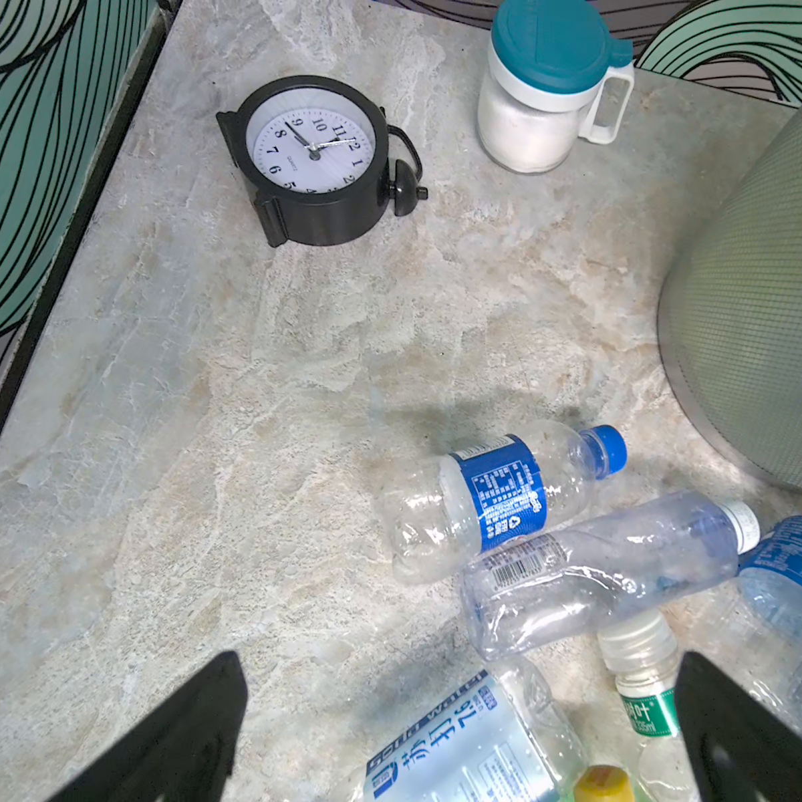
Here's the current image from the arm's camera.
### If a sheet were pulled sideways across the picture so it covered the black alarm clock before the teal lid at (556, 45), which side would it come from, right or left?
left

### To slide the white jar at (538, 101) until it touches the black alarm clock, which way, right or left, must the white jar be pushed as seen in the image?
left

### To back away from the white jar, should the gripper move toward the right or left side of the image?
left

### Is the teal lid's pixel x-coordinate less than half the image width?
no

